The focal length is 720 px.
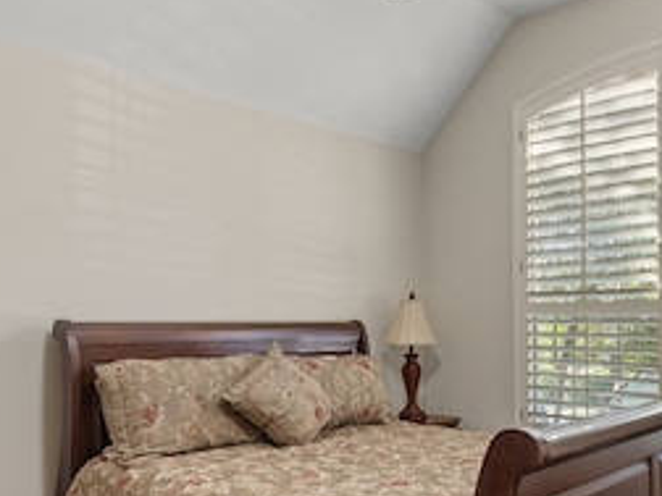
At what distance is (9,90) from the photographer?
313cm

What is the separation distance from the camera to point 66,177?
3.23m

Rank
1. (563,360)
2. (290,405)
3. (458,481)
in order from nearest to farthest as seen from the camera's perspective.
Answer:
(458,481) < (290,405) < (563,360)

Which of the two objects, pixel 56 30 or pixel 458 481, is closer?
pixel 458 481

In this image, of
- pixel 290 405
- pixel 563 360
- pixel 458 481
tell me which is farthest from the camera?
pixel 563 360

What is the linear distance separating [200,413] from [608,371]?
1955mm

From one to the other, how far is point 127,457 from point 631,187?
8.34 ft

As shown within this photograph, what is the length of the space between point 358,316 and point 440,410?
0.79 m

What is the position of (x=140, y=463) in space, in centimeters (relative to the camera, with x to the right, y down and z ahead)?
(-69, 82, 276)

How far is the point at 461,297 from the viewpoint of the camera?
4.26 meters

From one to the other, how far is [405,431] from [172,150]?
1678 millimetres

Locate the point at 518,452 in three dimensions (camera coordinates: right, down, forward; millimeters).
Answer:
(371, 406, 1338)

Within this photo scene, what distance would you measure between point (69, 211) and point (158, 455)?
1.08m

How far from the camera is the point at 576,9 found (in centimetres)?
376

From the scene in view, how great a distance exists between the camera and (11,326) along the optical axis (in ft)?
9.98

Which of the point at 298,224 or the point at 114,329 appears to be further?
the point at 298,224

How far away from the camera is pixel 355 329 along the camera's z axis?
4.07 m

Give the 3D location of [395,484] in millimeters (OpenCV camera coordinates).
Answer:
(212, 767, 2241)

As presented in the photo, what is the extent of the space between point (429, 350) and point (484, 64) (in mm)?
1728

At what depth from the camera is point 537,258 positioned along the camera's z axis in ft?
12.5

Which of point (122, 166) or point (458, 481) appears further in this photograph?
point (122, 166)

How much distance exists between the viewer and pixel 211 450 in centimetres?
295

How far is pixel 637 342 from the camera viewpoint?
329cm
